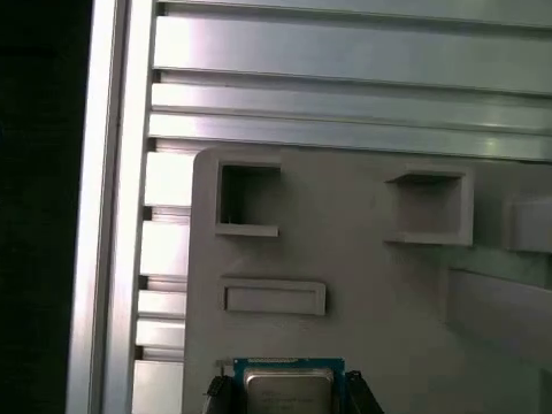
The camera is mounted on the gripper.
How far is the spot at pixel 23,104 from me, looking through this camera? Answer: 110.4 cm
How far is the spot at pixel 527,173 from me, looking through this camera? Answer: 26.4 cm
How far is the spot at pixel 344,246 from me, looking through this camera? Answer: 25.7 cm
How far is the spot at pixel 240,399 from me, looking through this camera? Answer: 14.4 cm
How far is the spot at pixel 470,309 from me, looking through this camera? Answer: 22.8 cm
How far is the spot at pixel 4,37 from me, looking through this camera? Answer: 110.7 cm
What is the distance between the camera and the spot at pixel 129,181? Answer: 26.1 cm
